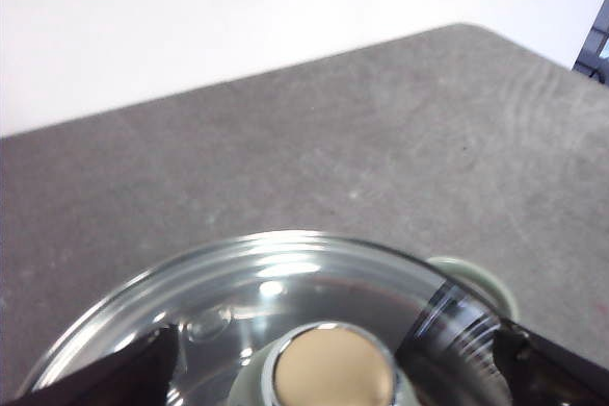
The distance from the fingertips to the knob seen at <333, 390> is 26 millimetres.
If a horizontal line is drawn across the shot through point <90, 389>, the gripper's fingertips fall above it.
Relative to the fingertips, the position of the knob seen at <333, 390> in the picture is lower.
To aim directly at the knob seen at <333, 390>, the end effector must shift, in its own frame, down.
